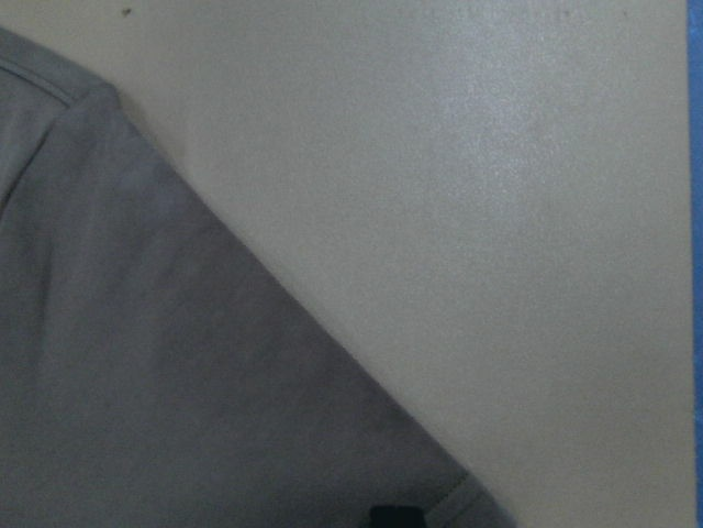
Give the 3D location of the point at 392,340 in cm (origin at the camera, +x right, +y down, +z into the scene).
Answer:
(1.4, 2.7, 17.5)

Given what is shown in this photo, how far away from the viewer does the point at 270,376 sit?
176mm

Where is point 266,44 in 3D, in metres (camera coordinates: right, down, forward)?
(-0.033, -0.084, 0.196)

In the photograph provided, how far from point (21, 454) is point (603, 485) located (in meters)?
0.197

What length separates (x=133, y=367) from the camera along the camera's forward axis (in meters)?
0.180

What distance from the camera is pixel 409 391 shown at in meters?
0.172

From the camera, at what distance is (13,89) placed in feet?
0.656

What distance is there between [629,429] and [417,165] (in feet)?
0.370

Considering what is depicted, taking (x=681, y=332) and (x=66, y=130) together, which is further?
(x=66, y=130)

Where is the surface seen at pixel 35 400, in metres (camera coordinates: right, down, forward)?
(-0.113, 0.049, 0.180)

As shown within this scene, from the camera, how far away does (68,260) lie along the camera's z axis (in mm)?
187

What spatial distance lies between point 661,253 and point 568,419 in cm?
6.5

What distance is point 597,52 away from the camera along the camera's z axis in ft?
0.608

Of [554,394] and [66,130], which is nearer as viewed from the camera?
[554,394]

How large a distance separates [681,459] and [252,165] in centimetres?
17.6

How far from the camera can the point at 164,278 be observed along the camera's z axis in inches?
7.24

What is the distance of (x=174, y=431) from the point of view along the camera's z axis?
0.175 m

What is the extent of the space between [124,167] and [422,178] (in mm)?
111

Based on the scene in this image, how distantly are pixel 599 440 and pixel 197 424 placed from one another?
134 millimetres

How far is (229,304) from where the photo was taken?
0.181 meters
